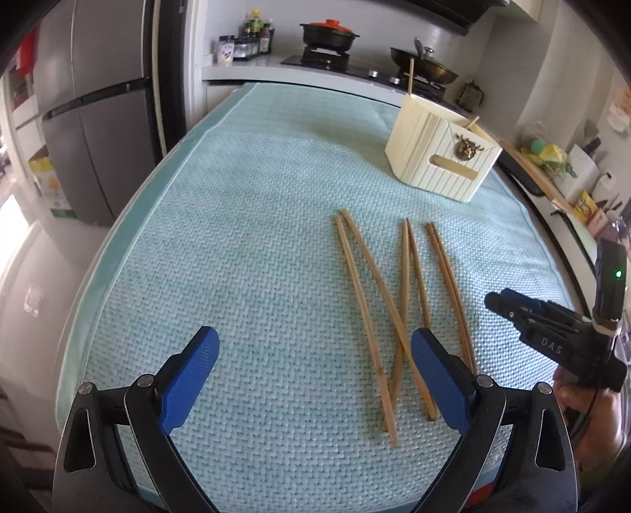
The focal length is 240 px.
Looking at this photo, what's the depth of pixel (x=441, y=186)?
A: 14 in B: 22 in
A
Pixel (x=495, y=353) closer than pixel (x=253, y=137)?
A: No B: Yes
B
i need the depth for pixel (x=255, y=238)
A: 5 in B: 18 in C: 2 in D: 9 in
D
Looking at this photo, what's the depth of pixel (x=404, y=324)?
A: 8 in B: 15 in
A
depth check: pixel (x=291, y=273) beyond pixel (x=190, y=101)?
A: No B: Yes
A
